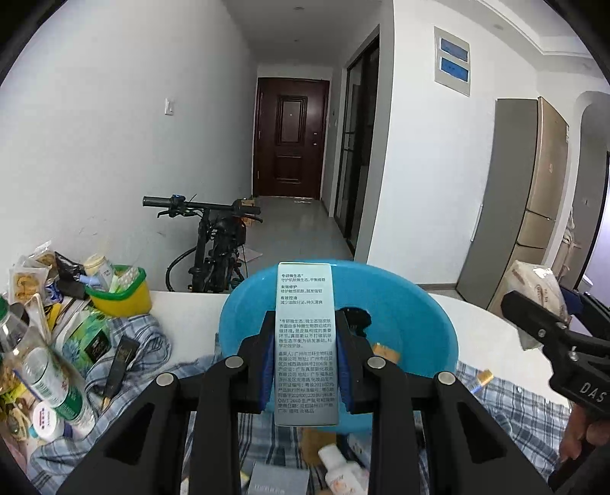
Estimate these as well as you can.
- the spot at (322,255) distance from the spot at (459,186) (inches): 56
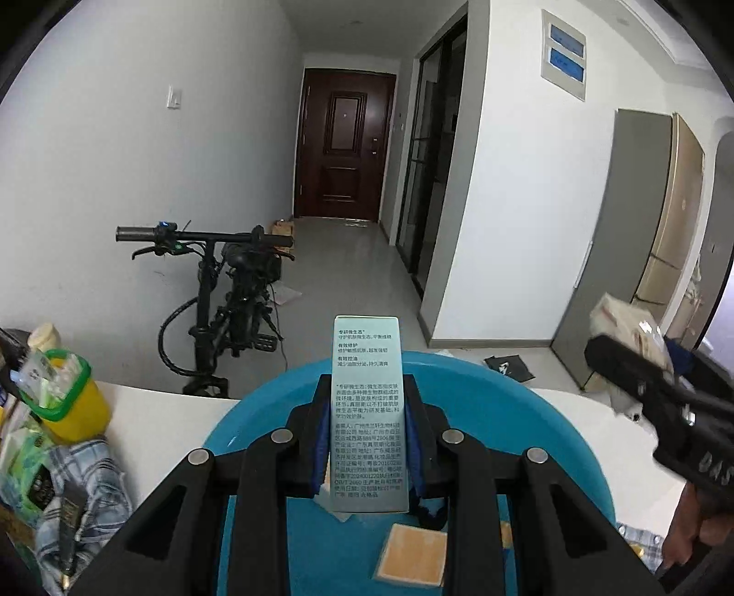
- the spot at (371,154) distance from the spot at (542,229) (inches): 111
